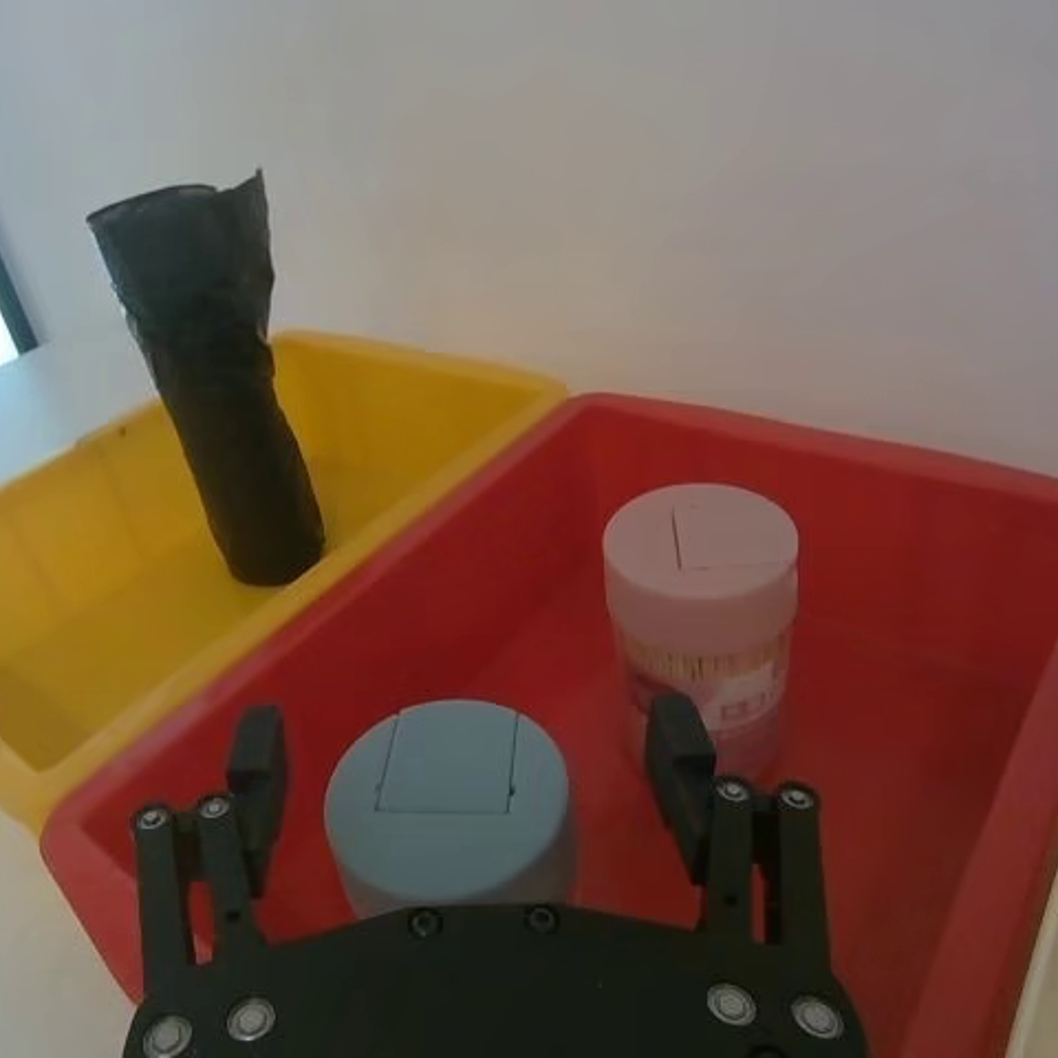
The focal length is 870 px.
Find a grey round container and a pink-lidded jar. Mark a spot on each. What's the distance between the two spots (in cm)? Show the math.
Grey round container: pixel (446, 799), depth ≈ 17.2 cm
Pink-lidded jar: pixel (704, 596), depth ≈ 21.1 cm
Offset in the image plane ≈ 7.3 cm
Depth offset = 21.1 - 17.2 = 3.9 cm
Total distance = sqrt(offset in the image plane^2 + depth offset^2) = sqrt(7.3^2 + 3.9^2) = 8.3 cm
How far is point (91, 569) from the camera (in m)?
0.39
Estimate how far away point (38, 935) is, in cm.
25.8
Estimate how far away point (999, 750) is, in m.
0.25
